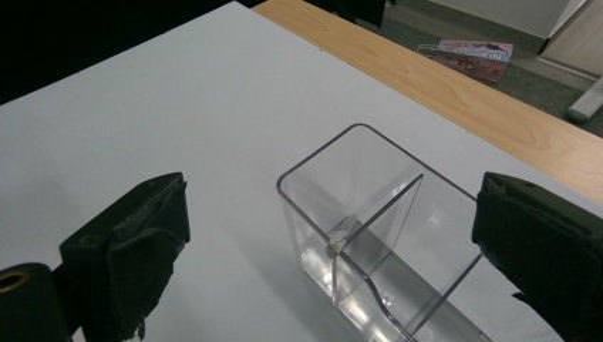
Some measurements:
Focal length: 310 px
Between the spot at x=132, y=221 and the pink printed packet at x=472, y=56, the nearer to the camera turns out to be the spot at x=132, y=221.
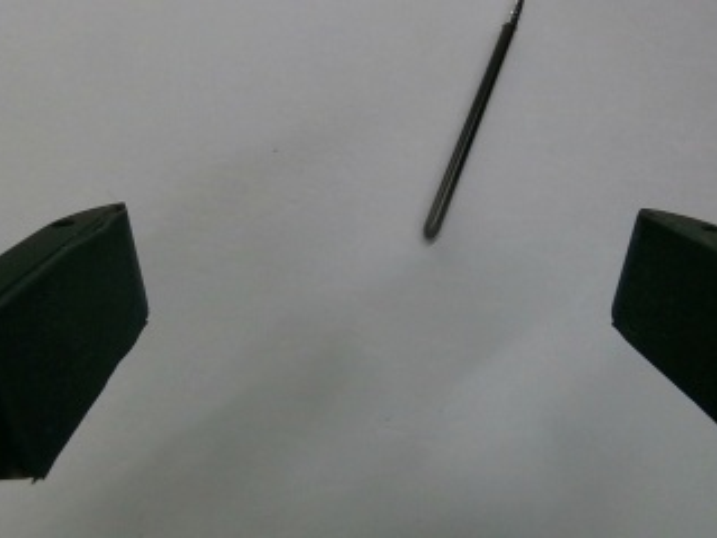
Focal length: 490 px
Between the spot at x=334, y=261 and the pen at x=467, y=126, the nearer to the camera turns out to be the spot at x=334, y=261.
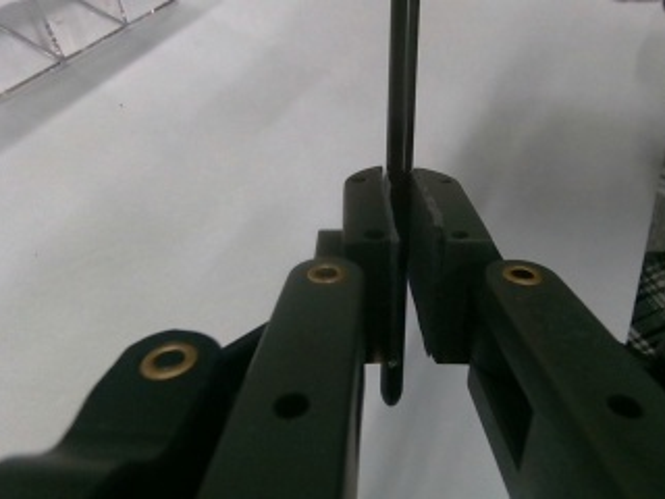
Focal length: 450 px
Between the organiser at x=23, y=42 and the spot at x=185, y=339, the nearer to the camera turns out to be the spot at x=185, y=339.
